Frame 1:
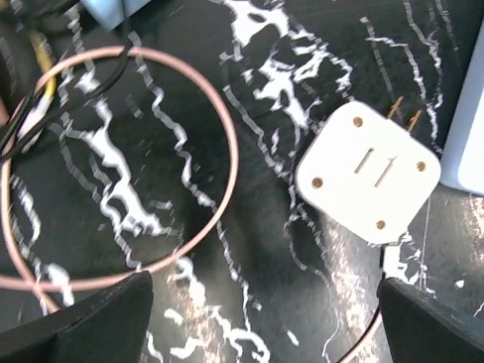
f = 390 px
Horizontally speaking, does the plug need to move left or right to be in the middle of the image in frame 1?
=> left
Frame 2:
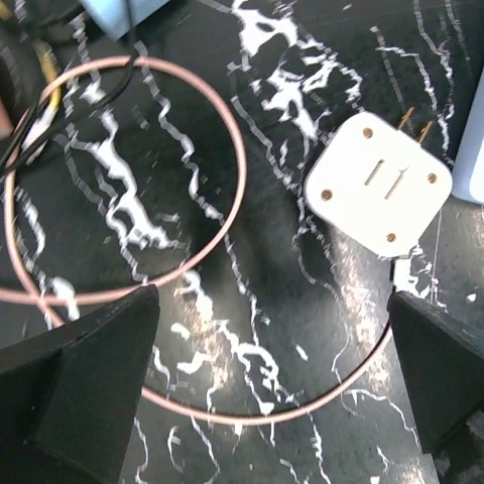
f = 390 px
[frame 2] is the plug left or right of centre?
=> right
